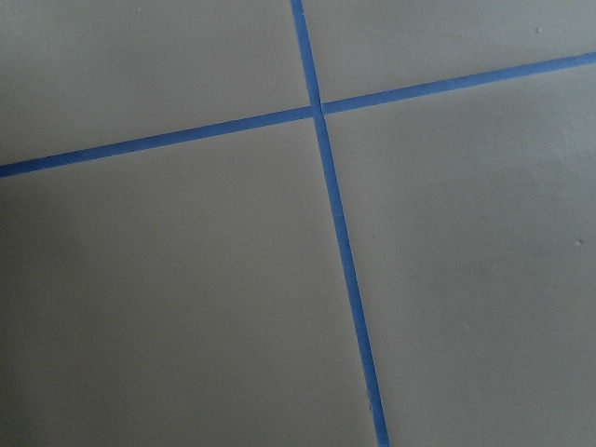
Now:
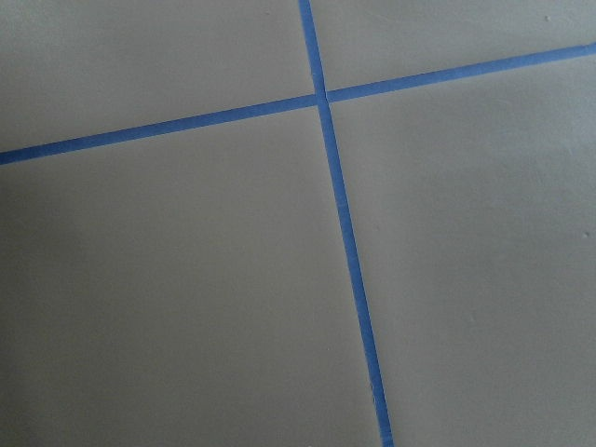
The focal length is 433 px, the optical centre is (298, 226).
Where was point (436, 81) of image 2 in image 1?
[429, 92]
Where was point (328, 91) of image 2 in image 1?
[323, 103]
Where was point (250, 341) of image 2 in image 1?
[248, 349]
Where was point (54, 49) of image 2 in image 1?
[54, 64]
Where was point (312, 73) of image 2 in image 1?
[307, 85]
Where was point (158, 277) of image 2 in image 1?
[157, 287]
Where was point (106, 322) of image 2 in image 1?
[106, 332]
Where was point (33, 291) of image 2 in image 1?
[33, 301]
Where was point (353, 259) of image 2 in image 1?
[349, 268]
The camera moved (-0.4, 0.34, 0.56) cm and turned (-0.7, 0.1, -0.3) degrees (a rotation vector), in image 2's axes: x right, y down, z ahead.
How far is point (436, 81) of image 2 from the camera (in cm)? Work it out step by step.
Match in image 1: (429, 92)
Lens distortion: small
Without the rotation = (429, 92) rotated by (0.7, -0.1, 0.3) degrees = (429, 87)
Shift in x = 429 - 436 = -7 px, too small to triangulate
Depth ≈ 37.2 cm
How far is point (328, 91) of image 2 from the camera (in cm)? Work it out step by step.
Match in image 1: (323, 103)
Lens distortion: small
Without the rotation = (323, 103) rotated by (0.7, -0.1, 0.3) degrees = (323, 97)
Shift in y = 97 - 91 = 6 px, too small to triangulate
Depth ≈ 36.9 cm
